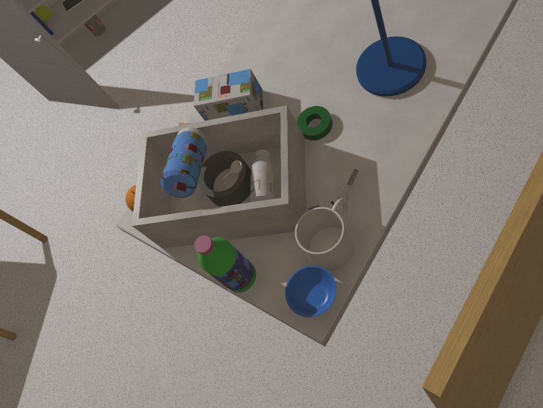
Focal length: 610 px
how far away is the key at (x=234, y=168) from the camera in this shot
Give it in centimeters.
118.2 cm.

How far do you reckon the surface at (x=45, y=284) is from the key at (x=234, y=168)? Give it in centimeters.
139.6 cm.

Give me the depth of the bolt at (x=349, y=185). Give it in centimeters.
113.3 cm.

depth check: the surface at (x=45, y=284) beyond the surface at (x=416, y=70)?
Yes.

From where this photo was taken, how far away is the surface at (x=189, y=179)? Give it in centimeters.
106.9 cm.

Estimate depth: the surface at (x=191, y=221). Give it in centimeters.
110.1 cm.

